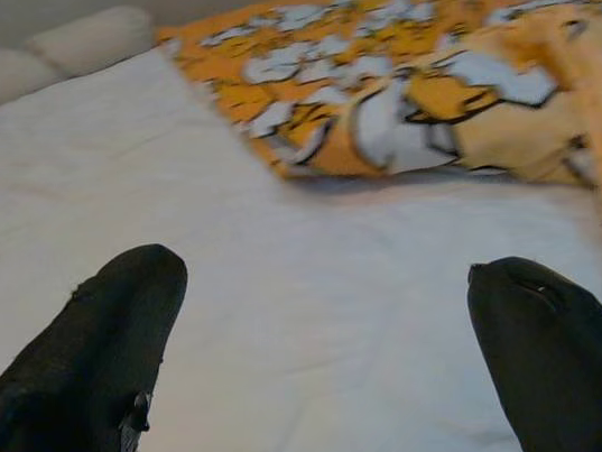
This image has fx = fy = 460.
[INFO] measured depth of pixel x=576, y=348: 0.068 m
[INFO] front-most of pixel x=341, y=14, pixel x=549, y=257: Pixel x=549, y=257
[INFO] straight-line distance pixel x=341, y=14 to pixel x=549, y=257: 0.779 m
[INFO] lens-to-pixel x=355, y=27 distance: 0.864 m
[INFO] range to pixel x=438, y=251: 0.374 m
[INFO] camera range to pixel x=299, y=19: 1.001 m
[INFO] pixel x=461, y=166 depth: 0.422 m
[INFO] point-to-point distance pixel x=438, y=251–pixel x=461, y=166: 0.096 m
